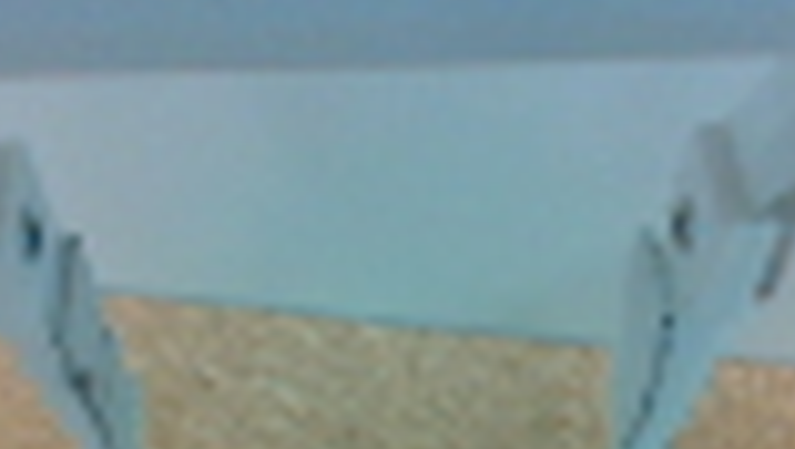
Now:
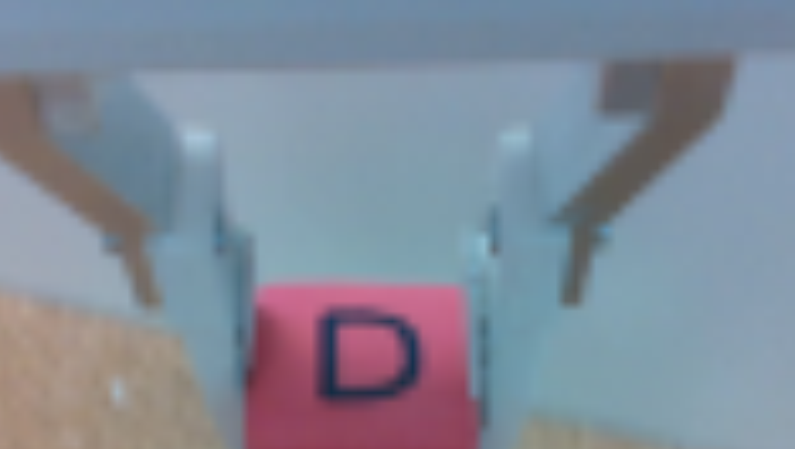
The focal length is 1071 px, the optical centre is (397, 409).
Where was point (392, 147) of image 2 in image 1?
out of view
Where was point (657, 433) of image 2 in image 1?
[188, 298]
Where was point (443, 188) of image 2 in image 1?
out of view
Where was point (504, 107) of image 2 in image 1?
out of view
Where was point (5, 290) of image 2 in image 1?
out of view
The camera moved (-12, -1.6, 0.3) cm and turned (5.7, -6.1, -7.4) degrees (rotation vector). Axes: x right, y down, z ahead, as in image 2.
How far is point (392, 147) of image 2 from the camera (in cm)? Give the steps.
Same point in image 1: out of view, so can't triangulate
Estimated depth ≈ 35.2 cm
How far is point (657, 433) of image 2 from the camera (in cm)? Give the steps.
Same point in image 1: (188, 298)
Lens distortion: small
Corrected for the turn = (188, 298) rotated by (-5.7, 6.1, 7.4) degrees = (314, 387)
Disparity in x = 314 - 657 = -343 px
Pixels from centre = 314 - 397 = -83 px
Depth = (focal length · move right - pixels from centre · move ahead) / disparity = (1071 · (-12) - (-83) · 0.3) / (-343) = (-12852 - (-24.9)) / (-343) = -12827.1 / (-343) = 37.4 cm
